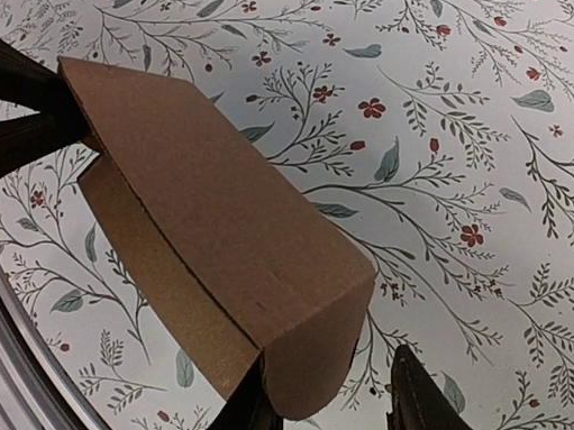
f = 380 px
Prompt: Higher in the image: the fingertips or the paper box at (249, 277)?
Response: the paper box at (249, 277)

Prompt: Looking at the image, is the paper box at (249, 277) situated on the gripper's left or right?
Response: left

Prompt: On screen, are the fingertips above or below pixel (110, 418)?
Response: above

